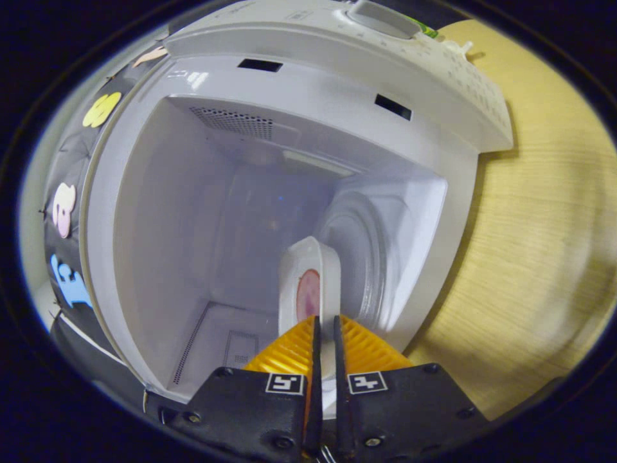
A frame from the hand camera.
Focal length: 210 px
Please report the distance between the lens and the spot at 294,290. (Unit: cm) That's 19.2 cm.
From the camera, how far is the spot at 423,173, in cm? 11.3 cm from the camera.
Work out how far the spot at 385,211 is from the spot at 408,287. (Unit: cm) Best guess: 7.5 cm.
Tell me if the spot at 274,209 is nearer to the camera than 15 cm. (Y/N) N.
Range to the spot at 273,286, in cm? Maybe 39.3 cm.
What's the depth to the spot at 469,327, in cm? That's 9.3 cm.
